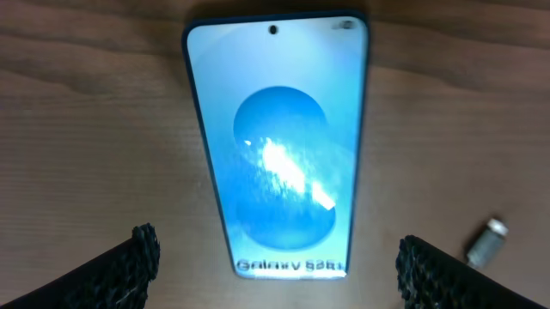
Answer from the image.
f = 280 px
**Question:** up or down in the cam view to aim at the phone seen at (278, 64)
**Answer:** Up

**Question:** depth from camera for the phone seen at (278, 64)
**Answer:** About 4.5 inches

